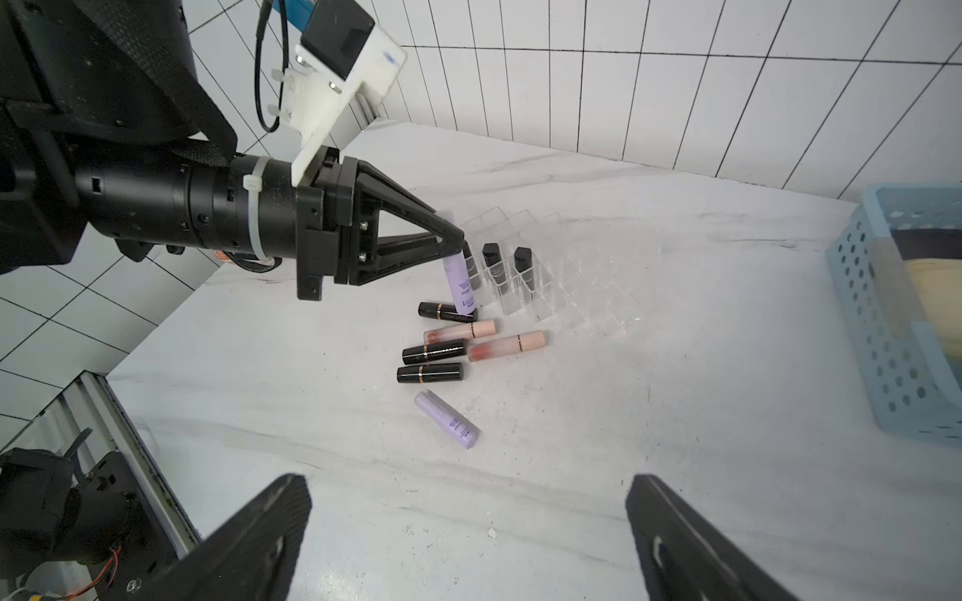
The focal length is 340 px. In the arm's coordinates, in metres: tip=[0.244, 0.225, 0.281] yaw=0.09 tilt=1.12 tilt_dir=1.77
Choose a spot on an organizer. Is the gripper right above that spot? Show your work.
Organizer: pixel (566, 289)
Where the gripper would land: (531, 549)
Gap right in the image ≈ 0.073 m
Gap up in the image ≈ 0.260 m
Image right, in the arm's axes = (cos(yaw), sin(yaw)) = (cos(0.09), sin(0.09)) = (0.996, 0.090)
Image up, in the arm's axes = (-sin(yaw), cos(yaw)) = (-0.090, 0.996)
Move = gap right · image right + gap up · image up = 0.073 · (0.996, 0.090) + 0.260 · (-0.090, 0.996) = (0.049, 0.266) m
Target = tip + move = (0.244, 0.225) + (0.049, 0.266) = (0.293, 0.491) m
Length of the move = √(0.049² + 0.266²) = 0.270 m
Lined up (within 0.02 m)? 0.270 ≥ 0.02, so no
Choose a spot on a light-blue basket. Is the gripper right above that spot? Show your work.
Light-blue basket: pixel (867, 272)
Where the gripper would land: (531, 549)
Gap right in the image ≈ 0.339 m
Gap up in the image ≈ 0.199 m
Image right, in the arm's axes = (cos(yaw), sin(yaw)) = (cos(0.09), sin(0.09)) = (0.996, 0.090)
Image up, in the arm's axes = (-sin(yaw), cos(yaw)) = (-0.090, 0.996)
Move = gap right · image right + gap up · image up = 0.339 · (0.996, 0.090) + 0.199 · (-0.090, 0.996) = (0.320, 0.229) m
Target = tip + move = (0.244, 0.225) + (0.320, 0.229) = (0.564, 0.454) m
Length of the move = √(0.320² + 0.229²) = 0.393 m
Lined up (within 0.02 m)? 0.393 ≥ 0.02, so no
